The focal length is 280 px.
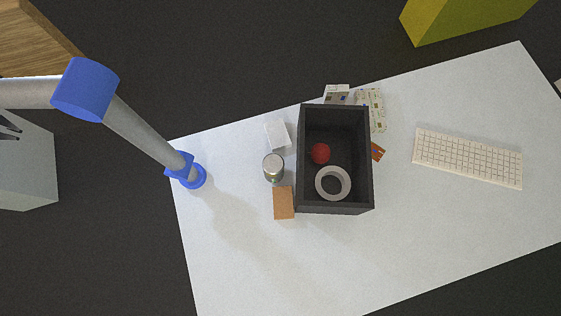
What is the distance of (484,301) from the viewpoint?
4.477 feet

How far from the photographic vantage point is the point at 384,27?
1.869m

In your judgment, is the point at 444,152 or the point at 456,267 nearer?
the point at 456,267

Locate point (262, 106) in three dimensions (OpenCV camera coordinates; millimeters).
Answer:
(-109, -316, 1687)

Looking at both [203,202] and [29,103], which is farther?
[203,202]

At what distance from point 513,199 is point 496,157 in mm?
142

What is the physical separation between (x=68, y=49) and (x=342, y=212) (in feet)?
5.278

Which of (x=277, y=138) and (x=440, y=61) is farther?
(x=440, y=61)

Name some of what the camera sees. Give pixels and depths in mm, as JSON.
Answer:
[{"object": "box", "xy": [374, 108], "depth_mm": 956}, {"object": "keyboard", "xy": [468, 158], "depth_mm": 926}]

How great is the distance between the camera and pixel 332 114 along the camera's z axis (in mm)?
843

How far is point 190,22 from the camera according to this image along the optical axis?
73.95 inches

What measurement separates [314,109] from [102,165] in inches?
53.53

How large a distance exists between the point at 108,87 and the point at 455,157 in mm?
993

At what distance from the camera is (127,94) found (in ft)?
5.609

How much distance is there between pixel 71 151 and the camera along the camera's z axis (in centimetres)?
159.6

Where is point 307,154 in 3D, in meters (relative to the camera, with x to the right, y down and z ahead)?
(0.091, -0.012, 0.941)

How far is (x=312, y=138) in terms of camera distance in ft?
3.146

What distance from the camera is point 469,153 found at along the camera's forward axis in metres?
0.928
